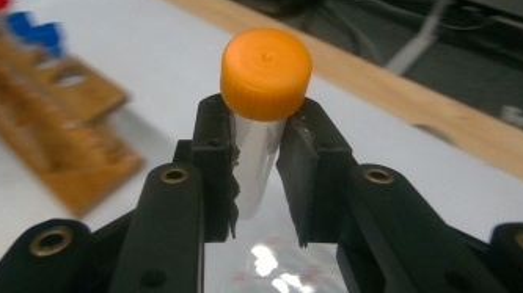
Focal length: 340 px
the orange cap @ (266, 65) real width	17 millimetres
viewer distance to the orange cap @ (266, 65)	64 millimetres
